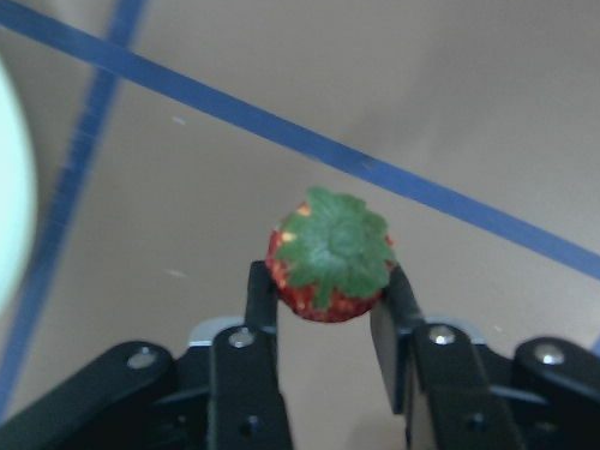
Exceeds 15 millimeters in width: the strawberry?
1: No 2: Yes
2
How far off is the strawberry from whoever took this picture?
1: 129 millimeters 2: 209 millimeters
1
